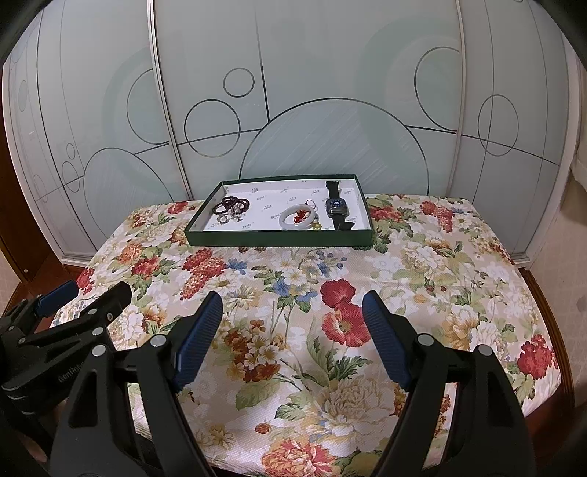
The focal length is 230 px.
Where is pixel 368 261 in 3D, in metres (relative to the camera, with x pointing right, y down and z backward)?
(0.114, 0.037, -0.328)

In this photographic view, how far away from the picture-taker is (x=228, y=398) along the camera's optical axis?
187 mm

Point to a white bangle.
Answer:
(297, 218)

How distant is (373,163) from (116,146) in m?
0.725

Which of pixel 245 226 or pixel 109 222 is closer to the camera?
pixel 245 226

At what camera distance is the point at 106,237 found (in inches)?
28.88

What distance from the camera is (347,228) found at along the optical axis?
1.280ft

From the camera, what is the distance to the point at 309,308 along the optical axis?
10.85 inches

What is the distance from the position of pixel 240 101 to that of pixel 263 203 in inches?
9.27

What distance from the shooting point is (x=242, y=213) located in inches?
18.13

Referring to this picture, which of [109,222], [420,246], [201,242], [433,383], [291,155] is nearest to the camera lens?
[433,383]

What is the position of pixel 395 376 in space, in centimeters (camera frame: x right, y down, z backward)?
(4.1, 5.5, -7.1)

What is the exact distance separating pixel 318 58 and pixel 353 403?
0.552m

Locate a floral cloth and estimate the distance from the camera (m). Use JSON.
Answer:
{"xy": [440, 264], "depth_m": 0.302}

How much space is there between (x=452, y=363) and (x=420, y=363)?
0.015 metres

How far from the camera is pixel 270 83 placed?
39.0 centimetres

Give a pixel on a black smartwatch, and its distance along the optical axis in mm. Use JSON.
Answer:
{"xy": [336, 206], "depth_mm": 416}

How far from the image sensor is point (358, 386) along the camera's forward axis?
18.9cm

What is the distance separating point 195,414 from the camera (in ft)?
0.554

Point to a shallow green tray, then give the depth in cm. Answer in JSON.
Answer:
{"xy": [272, 239], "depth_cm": 36.1}
